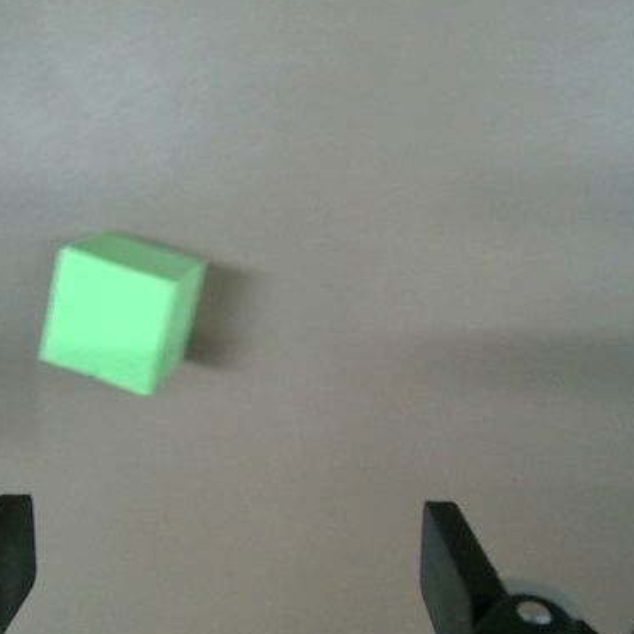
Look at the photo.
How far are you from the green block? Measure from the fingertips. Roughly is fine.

roughly 174 mm

